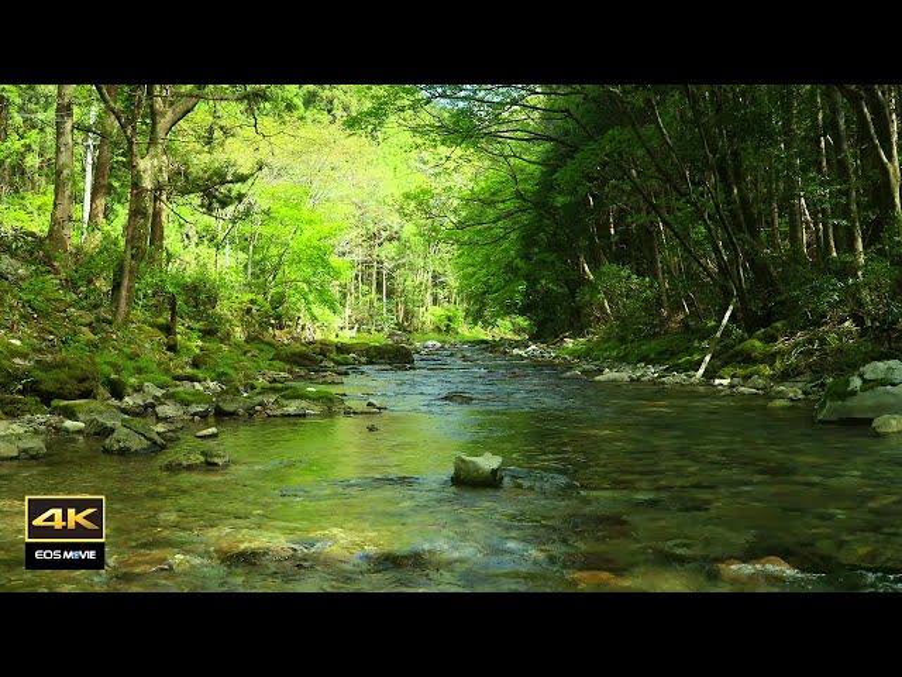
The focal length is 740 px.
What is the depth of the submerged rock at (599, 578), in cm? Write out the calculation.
Edge pixels: (569, 578), (629, 578)
True size ≈ 24.3 cm
Size in the image = 629 - 569 = 60 px
Distance from the camera = focal length × true size / size in the image = 740 × 24.3 / 60 = 299.7 cm
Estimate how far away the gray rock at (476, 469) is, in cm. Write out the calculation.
Edge pixels: (452, 469), (502, 469)
True size ≈ 34.3 cm
Size in the image = 502 - 452 = 50 px
Distance from the camera = focal length × true size / size in the image = 740 × 34.3 / 50 = 507.6 cm
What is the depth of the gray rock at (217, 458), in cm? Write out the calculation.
Edge pixels: (202, 457), (229, 457)
True size ≈ 21.2 cm
Size in the image = 229 - 202 = 27 px
Distance from the camera = focal length × true size / size in the image = 740 × 21.2 / 27 = 581.0 cm
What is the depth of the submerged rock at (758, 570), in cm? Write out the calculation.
Edge pixels: (719, 574), (798, 569)
True size ≈ 33.3 cm
Size in the image = √((798 - 719)² + (574 - 569)²) = 79 px
Distance from the camera = focal length × true size / size in the image = 740 × 33.3 / 79 = 311.9 cm
